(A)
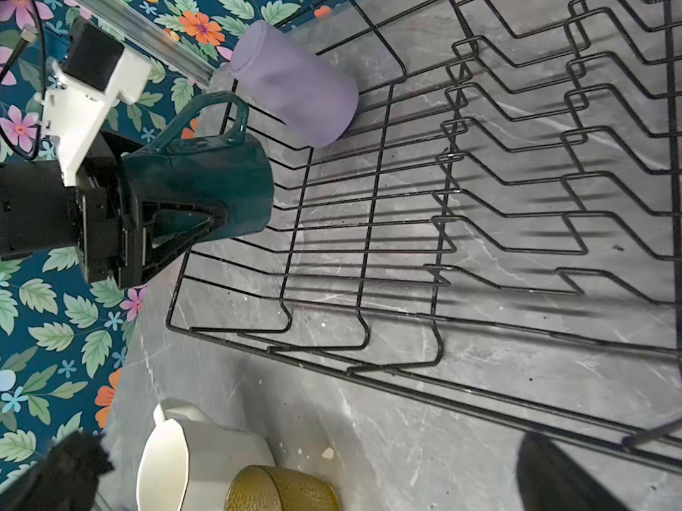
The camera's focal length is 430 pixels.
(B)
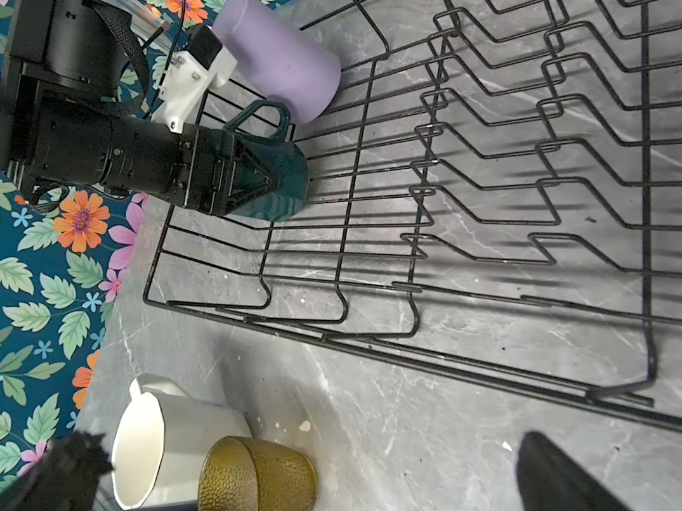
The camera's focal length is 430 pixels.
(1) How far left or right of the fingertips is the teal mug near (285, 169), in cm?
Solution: Left by 1 cm
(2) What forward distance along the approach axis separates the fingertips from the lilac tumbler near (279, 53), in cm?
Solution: 39 cm
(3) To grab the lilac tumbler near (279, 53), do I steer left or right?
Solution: Left
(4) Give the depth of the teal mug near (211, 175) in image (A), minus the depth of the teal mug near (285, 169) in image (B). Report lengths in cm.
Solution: -10 cm
